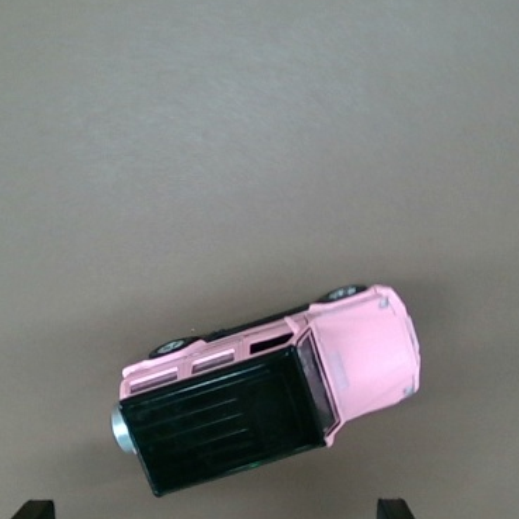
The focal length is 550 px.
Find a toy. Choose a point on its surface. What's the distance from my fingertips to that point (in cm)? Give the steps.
Where the fingertips would meet: pixel (217, 509), depth ≈ 16.4 cm
Toy: pixel (221, 402), depth ≈ 20.8 cm
Forward = object depth - fingertip depth = 20.8 - 16.4 = 4.4 cm
Right of the fingertips ≈ -0.1 cm
Down from the fingertips ≈ -2.4 cm
Straight-line distance = √(forward² + right² + down²) = √(4.4² + (-0.1)² + (-2.4)²) = 5.0 cm
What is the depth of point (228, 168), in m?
0.234
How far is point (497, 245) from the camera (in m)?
0.240
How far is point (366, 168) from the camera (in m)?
0.234
